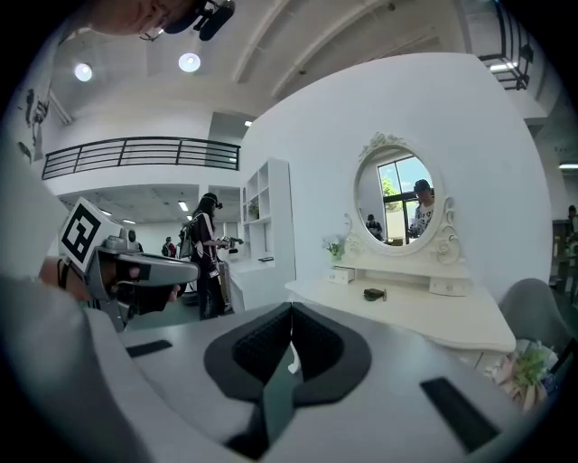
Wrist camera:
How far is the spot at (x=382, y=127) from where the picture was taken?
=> Roughly 614 millimeters
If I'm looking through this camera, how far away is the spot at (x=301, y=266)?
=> Roughly 1394 millimeters
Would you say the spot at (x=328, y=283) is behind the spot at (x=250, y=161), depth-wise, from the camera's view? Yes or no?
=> No
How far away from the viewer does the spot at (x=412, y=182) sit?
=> Roughly 568 millimeters
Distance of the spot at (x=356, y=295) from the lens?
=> Roughly 552 millimeters
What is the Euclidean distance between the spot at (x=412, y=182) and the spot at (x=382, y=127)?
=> Roughly 385 millimeters
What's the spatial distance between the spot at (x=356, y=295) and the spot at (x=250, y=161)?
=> Roughly 2808 millimeters
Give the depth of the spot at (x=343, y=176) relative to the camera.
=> Roughly 916 millimeters
